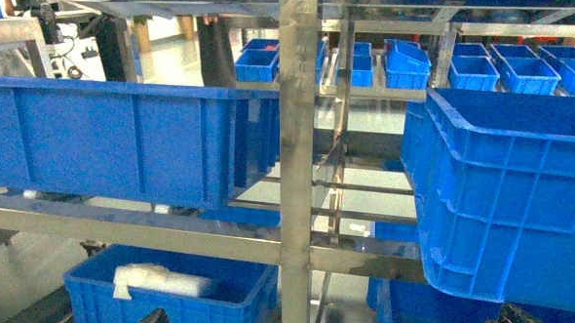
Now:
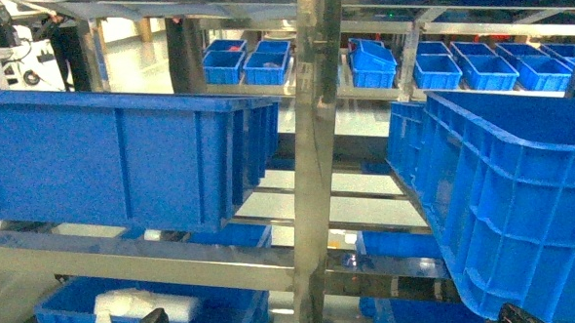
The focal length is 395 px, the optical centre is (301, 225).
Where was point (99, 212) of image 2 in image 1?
[117, 187]
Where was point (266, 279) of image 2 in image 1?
[258, 252]
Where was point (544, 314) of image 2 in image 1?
[495, 290]
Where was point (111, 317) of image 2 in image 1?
[128, 287]
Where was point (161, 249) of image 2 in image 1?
[168, 221]
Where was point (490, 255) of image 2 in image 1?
[448, 233]
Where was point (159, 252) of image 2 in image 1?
[166, 223]
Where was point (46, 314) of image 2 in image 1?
[73, 282]
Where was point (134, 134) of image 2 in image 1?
[147, 117]
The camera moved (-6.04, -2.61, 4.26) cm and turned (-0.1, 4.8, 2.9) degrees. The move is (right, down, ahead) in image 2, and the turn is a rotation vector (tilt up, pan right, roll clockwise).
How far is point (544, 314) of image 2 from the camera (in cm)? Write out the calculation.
In image 1: (495, 290)
Lens distortion: small
With the camera's turn undone = (495, 290) rotated by (0.1, -4.8, -2.9) degrees = (458, 278)
Shift in x = 458 - 544 = -86 px
Pixels from centre = 458 - 301 = 157 px
Depth = (focal length * move right - pixels from centre * move ahead) / shift = (395 * (-6.04) - 157 * 4.26) / (-86) = (-2385.8 - 668.82) / (-86) = -3054.62 / (-86) = 35.5 cm
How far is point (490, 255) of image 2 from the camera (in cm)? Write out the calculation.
In image 1: (448, 233)
Lens distortion: small
With the camera's turn undone = (448, 233) rotated by (0.1, -4.8, -2.9) degrees = (412, 226)
Shift in x = 412 - 490 = -78 px
Pixels from centre = 412 - 301 = 111 px
Depth = (focal length * move right - pixels from centre * move ahead) / shift = (395 * (-6.04) - 111 * 4.26) / (-78) = (-2385.8 - 472.86) / (-78) = -2858.66 / (-78) = 36.6 cm
